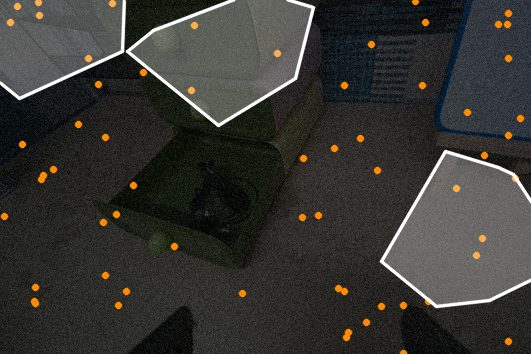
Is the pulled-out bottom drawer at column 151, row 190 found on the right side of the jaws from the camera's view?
no
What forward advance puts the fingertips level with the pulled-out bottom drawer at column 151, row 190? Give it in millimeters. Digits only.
247
